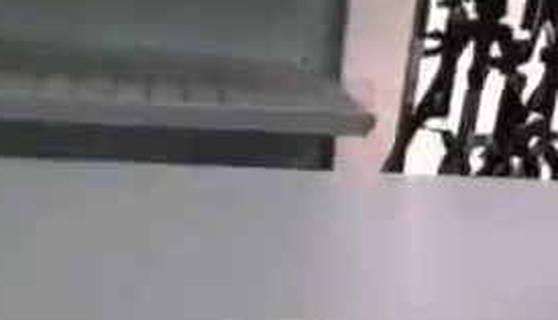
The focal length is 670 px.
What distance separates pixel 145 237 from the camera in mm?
462

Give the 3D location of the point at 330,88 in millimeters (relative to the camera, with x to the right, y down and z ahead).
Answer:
(100, -131, 1290)

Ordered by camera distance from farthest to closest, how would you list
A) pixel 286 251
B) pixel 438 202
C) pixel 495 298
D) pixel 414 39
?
pixel 414 39 → pixel 438 202 → pixel 286 251 → pixel 495 298

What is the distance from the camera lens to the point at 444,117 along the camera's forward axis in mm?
1434

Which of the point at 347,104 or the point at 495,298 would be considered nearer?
the point at 495,298

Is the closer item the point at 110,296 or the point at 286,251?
the point at 110,296

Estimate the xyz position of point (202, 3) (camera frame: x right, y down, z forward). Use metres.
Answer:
(-0.146, -0.303, 1.384)

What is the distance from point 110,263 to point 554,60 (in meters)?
1.092

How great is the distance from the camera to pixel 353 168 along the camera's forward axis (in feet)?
5.120

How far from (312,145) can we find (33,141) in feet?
1.839

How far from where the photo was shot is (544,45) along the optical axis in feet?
4.201

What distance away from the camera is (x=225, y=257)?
44.0 centimetres

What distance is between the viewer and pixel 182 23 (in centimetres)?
138.9

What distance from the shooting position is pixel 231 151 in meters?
1.446

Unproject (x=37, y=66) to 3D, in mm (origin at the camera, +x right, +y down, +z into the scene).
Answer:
(-407, -155, 1204)

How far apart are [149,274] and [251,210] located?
0.424 ft

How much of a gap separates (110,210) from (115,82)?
703 mm

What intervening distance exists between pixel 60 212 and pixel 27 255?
0.228 ft

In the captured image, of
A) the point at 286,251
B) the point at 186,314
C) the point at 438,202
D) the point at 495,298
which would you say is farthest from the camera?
the point at 438,202

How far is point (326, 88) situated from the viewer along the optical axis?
4.214 ft

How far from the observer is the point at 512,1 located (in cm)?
135.7

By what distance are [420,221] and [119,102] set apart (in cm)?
64.8

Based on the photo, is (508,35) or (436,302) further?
(508,35)
